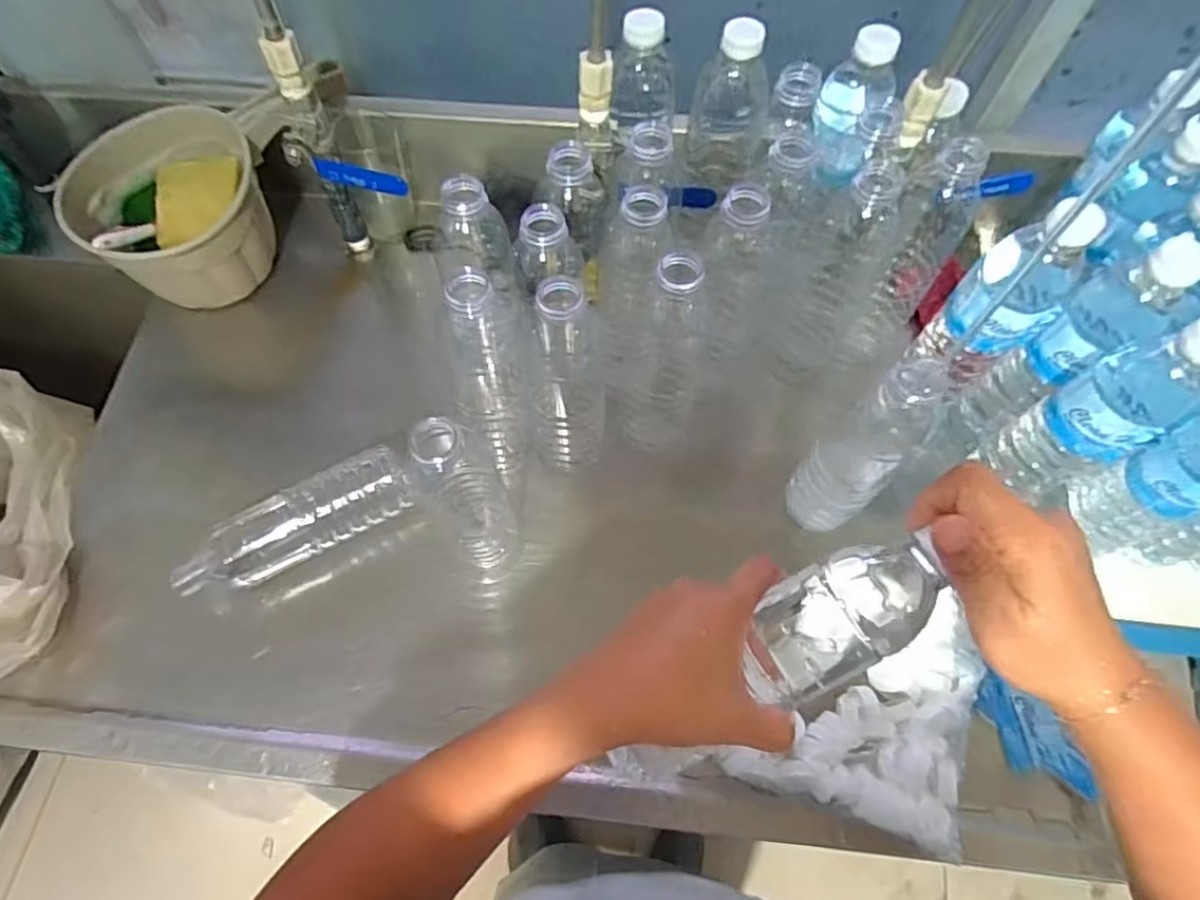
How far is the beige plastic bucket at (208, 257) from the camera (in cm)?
62.1
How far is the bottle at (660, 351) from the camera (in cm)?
50.5
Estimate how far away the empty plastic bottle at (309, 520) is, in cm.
54.8
